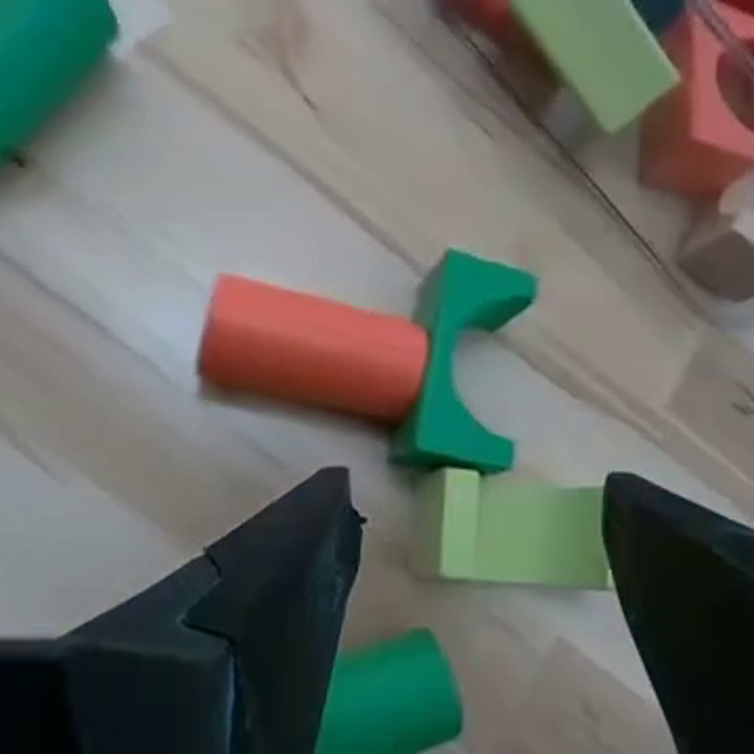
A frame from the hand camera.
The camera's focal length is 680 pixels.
Question: Which way do you tap the light green block at (505, 533), right or left in this view, to open the gap between it and the orange cylinder at (300, 348)?
Answer: Right.

Question: From the camera's viewpoint, on which side of the light green block at (505, 533) is the orange cylinder at (300, 348) not located: right or left?
Answer: Right.

